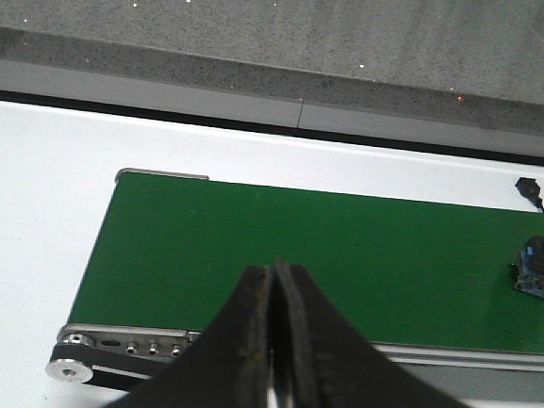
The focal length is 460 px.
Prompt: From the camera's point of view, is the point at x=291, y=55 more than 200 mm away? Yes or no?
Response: Yes.

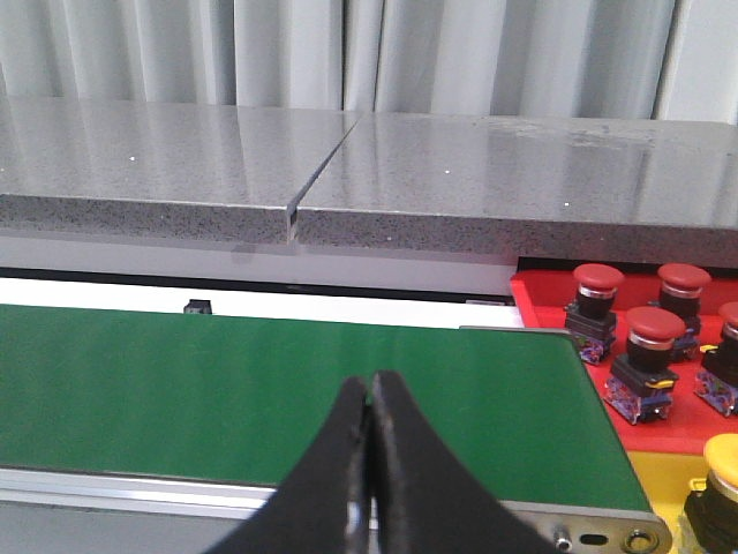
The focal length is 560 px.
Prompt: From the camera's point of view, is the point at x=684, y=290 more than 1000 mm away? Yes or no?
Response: No.

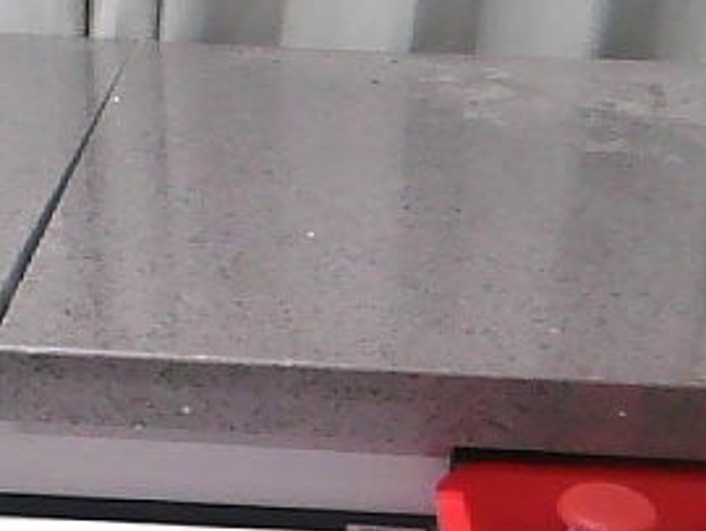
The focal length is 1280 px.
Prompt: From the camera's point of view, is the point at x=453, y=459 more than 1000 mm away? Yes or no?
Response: No.

